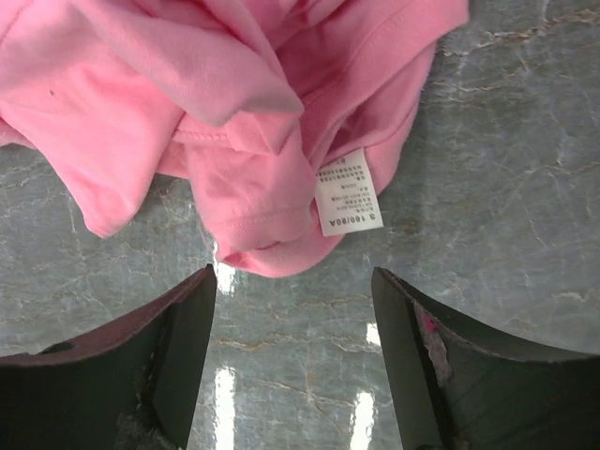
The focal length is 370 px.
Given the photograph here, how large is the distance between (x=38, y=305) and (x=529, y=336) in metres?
0.296

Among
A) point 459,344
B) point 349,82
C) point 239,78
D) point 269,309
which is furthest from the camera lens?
point 269,309

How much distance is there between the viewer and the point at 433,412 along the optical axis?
3.32 inches

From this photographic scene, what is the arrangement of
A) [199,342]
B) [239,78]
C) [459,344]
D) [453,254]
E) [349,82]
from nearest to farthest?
1. [459,344]
2. [239,78]
3. [199,342]
4. [349,82]
5. [453,254]

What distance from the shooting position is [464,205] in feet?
0.590

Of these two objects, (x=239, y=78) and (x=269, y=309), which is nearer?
(x=239, y=78)

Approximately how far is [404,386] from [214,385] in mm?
162

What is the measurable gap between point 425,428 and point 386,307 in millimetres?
43

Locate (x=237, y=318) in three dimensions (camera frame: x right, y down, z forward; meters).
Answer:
(-0.036, 0.055, 0.217)

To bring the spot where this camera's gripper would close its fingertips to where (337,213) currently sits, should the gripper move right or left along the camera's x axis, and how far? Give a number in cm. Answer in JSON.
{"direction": "right", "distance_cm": 2.1}

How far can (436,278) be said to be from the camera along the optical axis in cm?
19.2

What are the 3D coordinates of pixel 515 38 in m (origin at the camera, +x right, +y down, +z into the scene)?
(0.094, -0.081, 0.158)

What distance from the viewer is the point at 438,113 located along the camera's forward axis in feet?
0.559

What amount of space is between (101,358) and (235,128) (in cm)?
9.4

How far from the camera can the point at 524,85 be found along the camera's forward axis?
162mm

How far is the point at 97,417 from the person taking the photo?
2.44 inches

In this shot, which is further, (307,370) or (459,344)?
(307,370)

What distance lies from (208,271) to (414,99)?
108 mm

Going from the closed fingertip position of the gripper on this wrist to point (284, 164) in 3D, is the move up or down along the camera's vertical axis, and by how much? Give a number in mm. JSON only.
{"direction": "up", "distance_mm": 44}

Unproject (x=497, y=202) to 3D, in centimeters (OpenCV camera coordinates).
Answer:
(9.7, -1.2, 17.7)

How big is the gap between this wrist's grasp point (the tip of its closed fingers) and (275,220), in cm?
2.4

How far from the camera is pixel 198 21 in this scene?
4.06 inches

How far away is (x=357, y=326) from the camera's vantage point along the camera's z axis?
207mm

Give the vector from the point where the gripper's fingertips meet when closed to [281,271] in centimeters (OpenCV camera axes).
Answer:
(-0.6, 0.1, 2.9)

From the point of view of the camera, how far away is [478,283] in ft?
0.622

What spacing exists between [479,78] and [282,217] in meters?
0.109
